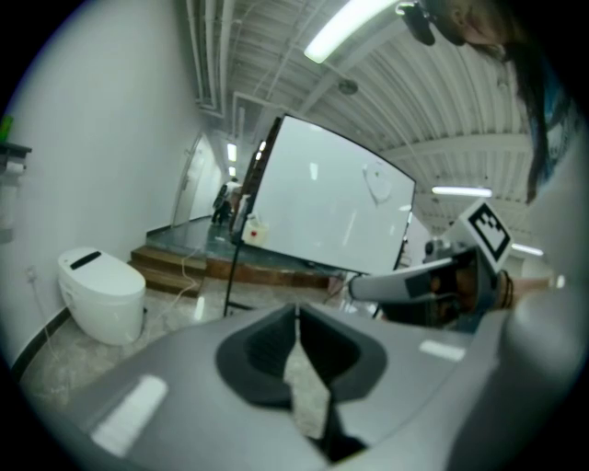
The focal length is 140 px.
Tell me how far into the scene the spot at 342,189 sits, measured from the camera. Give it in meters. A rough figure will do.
about 0.85 m
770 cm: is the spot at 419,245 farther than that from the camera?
no
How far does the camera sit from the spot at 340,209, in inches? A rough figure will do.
about 34 in
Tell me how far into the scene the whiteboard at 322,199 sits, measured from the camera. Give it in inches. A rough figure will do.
about 33 in
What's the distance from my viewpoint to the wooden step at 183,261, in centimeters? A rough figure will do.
about 145 cm
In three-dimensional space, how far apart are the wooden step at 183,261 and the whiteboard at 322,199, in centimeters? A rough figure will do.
about 178 cm
